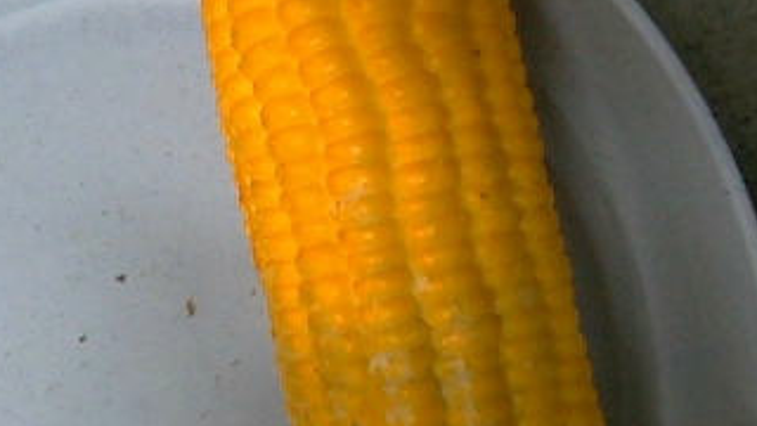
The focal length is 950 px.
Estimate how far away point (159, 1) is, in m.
0.175
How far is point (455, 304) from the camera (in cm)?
12.5
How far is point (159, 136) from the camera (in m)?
0.176
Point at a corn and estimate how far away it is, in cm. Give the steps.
Location: (379, 126)
Endpoints: (282, 375), (574, 307)
Apparent span = √((574 − 282)² + (375 − 307)²) = 300 px
True span ≈ 4.3 cm
Depth = focal length × true span / apparent span = 950 × 4.3 / 300 = 13.6 cm
